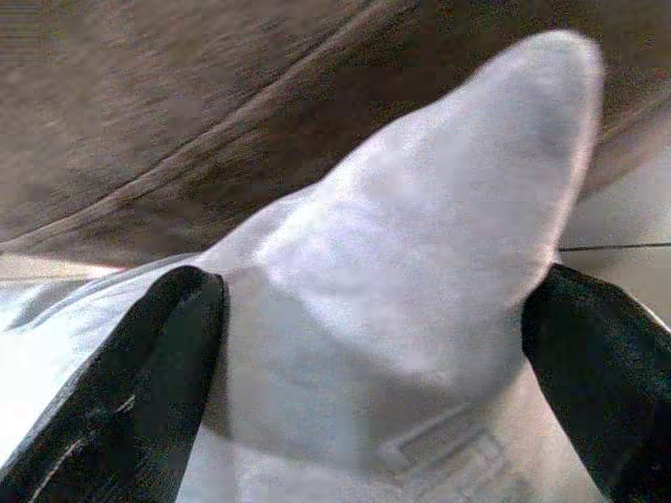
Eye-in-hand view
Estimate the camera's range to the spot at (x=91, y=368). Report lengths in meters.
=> 0.063 m.
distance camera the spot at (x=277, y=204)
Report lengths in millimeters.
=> 107 mm.
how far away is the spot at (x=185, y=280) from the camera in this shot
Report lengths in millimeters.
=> 93 mm.
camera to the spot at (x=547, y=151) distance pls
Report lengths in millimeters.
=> 73 mm.
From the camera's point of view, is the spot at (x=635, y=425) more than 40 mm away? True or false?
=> True.
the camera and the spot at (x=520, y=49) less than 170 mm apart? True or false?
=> True.
